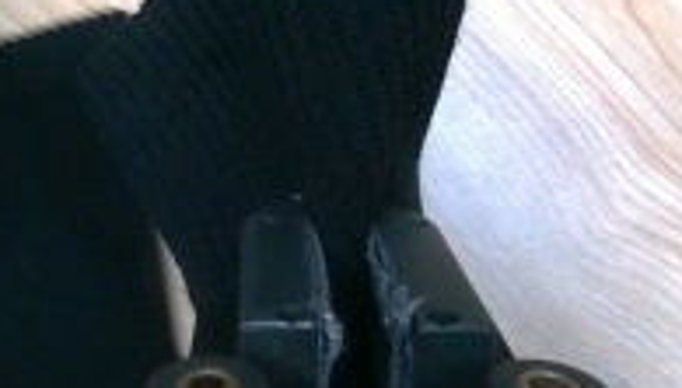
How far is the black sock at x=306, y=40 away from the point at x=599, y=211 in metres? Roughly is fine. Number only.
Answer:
0.10
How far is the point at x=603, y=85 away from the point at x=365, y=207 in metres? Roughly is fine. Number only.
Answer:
0.10
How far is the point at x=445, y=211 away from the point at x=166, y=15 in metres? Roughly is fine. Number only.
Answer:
0.09
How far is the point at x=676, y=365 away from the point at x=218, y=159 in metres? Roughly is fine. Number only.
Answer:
0.11
